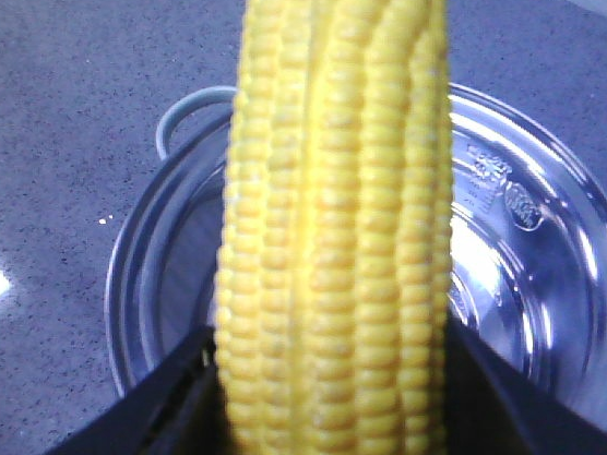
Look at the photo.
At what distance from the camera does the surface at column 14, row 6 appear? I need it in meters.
0.577 m

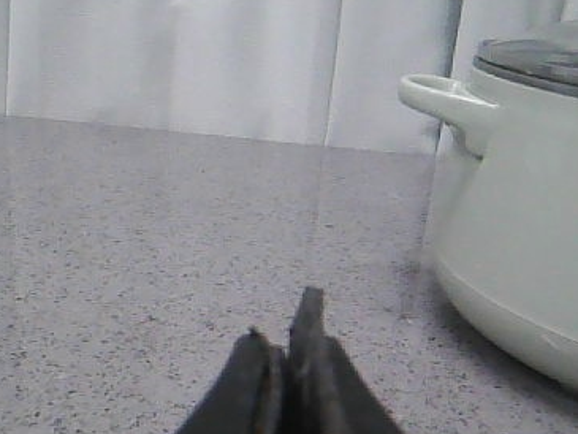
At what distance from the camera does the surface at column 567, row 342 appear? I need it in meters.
0.316 m

